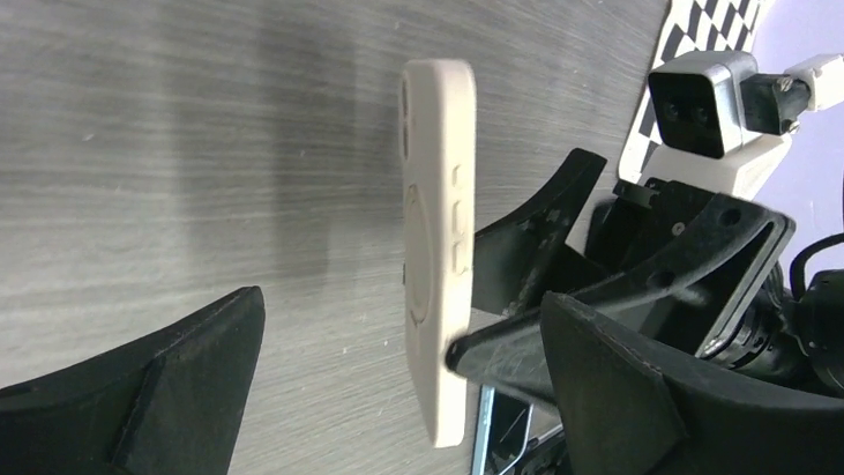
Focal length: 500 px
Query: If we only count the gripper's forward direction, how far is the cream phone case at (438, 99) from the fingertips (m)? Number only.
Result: 0.048
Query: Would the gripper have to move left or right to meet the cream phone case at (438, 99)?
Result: right
